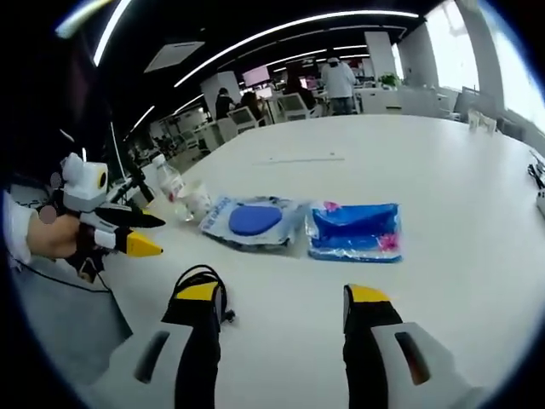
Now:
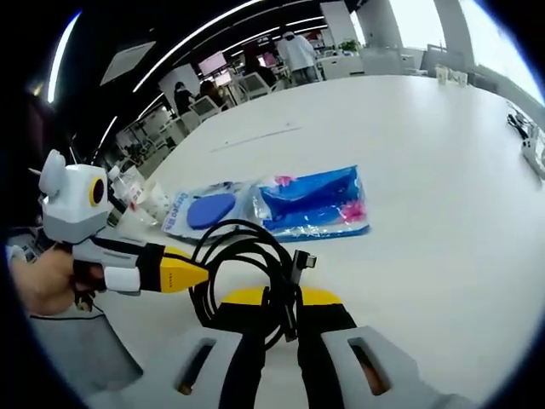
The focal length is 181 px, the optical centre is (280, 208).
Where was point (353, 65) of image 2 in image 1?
[391, 99]
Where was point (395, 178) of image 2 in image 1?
[425, 219]
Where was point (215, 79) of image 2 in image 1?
[255, 91]
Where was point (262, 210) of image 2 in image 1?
[311, 229]
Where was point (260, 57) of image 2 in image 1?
[302, 78]
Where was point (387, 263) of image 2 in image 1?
[411, 288]
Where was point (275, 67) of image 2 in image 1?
[315, 91]
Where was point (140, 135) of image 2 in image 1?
[173, 130]
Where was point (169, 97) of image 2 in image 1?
[209, 100]
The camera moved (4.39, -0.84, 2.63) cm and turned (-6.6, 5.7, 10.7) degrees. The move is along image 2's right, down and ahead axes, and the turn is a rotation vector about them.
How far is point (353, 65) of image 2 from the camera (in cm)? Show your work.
Same point in image 1: (391, 99)
Lens distortion: too large to triangulate
Depth by eye: about 196.7 cm
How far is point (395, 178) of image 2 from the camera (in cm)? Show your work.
Same point in image 1: (425, 219)
Lens distortion: too large to triangulate
Depth by eye: about 21.1 cm
